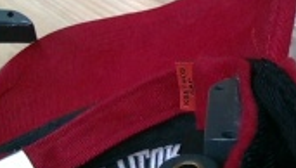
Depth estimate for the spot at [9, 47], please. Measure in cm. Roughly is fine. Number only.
38
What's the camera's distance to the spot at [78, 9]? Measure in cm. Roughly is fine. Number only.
36
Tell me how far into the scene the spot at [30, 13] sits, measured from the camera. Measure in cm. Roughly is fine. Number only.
39
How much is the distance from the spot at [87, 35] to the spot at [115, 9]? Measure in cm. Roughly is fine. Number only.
9
